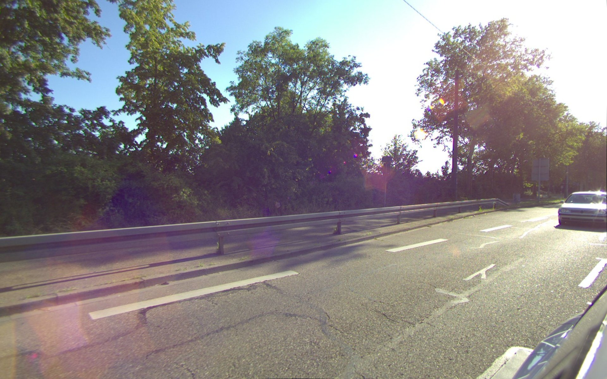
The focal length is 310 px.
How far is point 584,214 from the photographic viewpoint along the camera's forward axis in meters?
12.8

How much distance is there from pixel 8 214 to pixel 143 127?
845cm

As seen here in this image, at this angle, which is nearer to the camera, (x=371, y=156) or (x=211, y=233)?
(x=211, y=233)

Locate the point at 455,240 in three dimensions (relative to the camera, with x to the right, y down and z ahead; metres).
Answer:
(4.31, 1.46, 8.69)

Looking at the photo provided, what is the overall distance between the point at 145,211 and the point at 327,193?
8022mm

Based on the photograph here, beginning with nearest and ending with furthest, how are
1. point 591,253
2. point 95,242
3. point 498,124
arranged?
point 95,242 < point 591,253 < point 498,124

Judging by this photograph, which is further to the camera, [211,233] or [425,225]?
[425,225]

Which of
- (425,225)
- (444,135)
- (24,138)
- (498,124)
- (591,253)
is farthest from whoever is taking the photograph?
(444,135)

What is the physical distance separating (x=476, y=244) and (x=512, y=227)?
4941mm

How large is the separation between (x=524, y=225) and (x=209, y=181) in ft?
41.9

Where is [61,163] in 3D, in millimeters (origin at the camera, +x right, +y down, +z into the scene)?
(-5881, -544, 7758)

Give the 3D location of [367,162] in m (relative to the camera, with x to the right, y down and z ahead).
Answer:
(4.99, -1.62, 22.94)

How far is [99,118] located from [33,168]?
225cm

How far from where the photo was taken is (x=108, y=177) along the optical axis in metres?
8.46

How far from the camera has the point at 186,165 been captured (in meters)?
13.6

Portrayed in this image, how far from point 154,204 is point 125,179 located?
3.76ft

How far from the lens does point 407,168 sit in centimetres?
2124

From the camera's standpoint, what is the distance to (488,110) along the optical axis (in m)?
28.7

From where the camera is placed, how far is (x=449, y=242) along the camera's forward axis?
27.5ft

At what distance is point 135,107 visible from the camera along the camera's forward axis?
1461 cm

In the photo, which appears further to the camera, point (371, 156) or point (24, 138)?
point (371, 156)

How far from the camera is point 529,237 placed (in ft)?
30.8

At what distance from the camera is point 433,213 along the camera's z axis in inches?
642
